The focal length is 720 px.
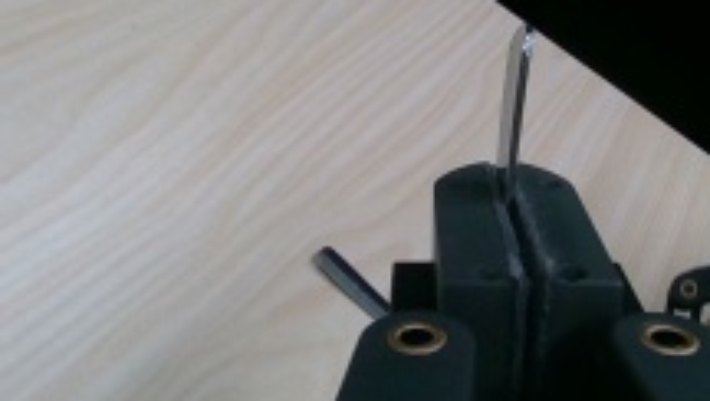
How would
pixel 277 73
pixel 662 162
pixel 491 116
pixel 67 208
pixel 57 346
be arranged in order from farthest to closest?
pixel 662 162 > pixel 491 116 > pixel 277 73 > pixel 67 208 > pixel 57 346

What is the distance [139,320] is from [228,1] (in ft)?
0.584

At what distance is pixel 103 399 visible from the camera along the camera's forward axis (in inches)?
8.52

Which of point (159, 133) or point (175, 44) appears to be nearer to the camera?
point (159, 133)

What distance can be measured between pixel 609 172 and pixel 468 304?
1.038 ft

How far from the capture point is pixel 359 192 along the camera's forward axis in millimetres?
302

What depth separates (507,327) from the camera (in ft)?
0.261

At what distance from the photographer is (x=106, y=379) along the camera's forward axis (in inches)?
8.67

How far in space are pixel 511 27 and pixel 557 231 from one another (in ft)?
1.201

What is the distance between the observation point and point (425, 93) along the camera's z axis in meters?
0.359

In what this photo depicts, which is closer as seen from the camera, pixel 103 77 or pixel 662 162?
pixel 103 77

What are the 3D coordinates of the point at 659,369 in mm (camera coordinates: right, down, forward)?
(28, 16, 64)

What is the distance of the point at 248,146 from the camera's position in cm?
29.7

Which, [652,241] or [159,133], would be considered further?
[652,241]

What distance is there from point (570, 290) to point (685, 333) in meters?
0.013

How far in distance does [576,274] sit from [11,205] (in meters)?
0.215

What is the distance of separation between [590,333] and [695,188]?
0.354m

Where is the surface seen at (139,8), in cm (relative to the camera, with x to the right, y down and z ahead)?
(-9.5, -8.6, 32.6)

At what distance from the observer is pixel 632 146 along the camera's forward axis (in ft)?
1.289

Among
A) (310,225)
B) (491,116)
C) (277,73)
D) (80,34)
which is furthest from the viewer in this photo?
(491,116)

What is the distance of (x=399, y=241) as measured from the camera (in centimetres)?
29.2

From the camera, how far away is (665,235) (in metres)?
0.351

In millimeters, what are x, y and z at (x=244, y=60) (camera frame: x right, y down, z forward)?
(-49, -64, 329)
